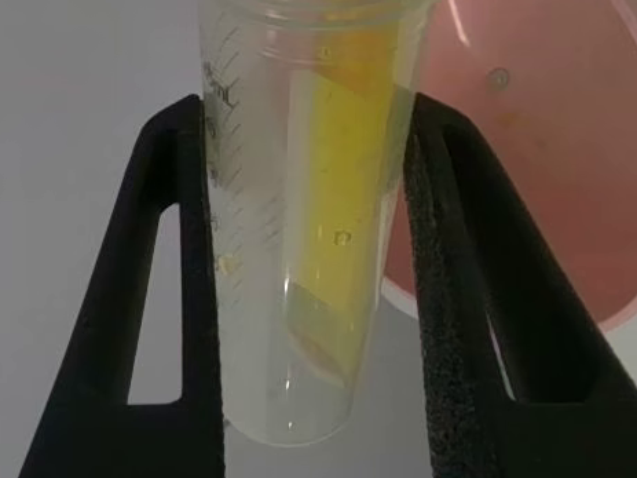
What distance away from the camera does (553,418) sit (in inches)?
3.12

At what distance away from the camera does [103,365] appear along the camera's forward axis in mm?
85

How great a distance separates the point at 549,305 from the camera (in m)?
0.09

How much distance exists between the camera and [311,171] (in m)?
0.12

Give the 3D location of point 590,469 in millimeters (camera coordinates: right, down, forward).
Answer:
(21, 18, 75)

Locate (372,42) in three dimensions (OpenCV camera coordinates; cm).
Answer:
(0.6, -2.4, 10.5)

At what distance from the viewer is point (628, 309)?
0.755ft

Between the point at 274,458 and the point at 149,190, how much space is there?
1.165 feet

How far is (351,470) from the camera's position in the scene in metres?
0.49

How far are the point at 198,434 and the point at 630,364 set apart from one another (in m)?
0.32

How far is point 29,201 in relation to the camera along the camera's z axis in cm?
31.8

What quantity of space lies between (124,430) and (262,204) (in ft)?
0.16

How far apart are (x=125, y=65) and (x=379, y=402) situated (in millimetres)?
249

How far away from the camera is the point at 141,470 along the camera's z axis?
0.07 meters

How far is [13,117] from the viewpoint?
0.30m

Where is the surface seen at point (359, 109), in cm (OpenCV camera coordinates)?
(0.5, -1.6, 11.2)

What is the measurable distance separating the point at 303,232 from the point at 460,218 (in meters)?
0.03
